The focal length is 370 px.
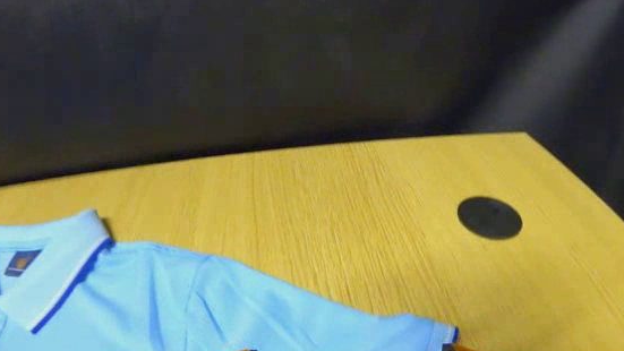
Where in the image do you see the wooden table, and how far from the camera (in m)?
(353, 223), 0.252 m

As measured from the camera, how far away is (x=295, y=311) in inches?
7.43

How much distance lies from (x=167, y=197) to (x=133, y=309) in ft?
0.39

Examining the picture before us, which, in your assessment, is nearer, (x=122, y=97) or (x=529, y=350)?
(x=529, y=350)

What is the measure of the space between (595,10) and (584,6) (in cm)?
2.6

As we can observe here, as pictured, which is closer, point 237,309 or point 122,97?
point 237,309

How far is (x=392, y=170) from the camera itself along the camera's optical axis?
311 mm

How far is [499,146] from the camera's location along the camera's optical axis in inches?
13.85

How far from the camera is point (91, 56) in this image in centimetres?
25.1

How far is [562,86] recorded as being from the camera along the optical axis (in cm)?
39.4

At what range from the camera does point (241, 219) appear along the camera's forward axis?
0.847 feet

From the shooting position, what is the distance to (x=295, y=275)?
0.21 m

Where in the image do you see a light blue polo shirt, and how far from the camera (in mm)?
(104,335), 168 mm

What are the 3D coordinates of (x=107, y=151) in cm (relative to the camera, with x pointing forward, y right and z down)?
(31.2, -20.1, -3.0)

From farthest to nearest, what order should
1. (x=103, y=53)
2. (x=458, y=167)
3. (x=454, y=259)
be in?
(x=458, y=167)
(x=103, y=53)
(x=454, y=259)

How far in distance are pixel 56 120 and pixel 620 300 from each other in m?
0.49

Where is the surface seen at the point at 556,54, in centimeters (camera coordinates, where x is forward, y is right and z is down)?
(36.5, 30.9, -18.6)

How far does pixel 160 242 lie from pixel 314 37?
0.22m

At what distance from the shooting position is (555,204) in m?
0.26
